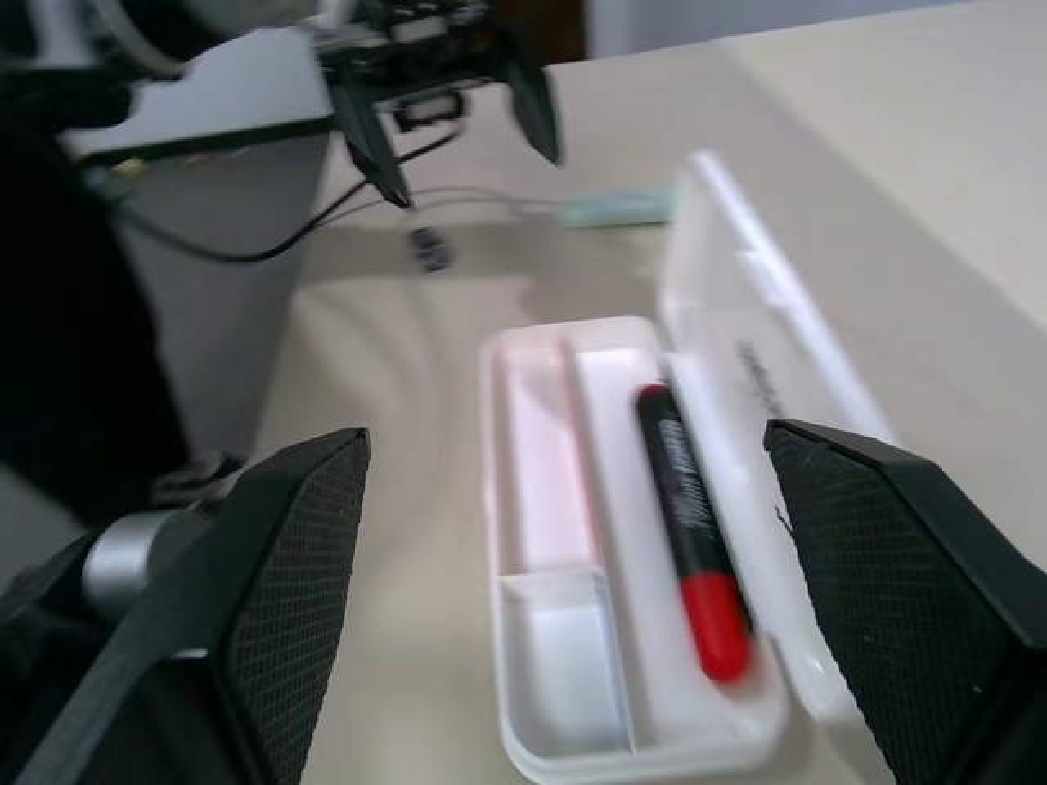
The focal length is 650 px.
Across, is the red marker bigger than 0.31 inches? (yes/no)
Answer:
Yes.
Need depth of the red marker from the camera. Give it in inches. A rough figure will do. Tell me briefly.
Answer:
The red marker has a depth from the camera of 9 inches.
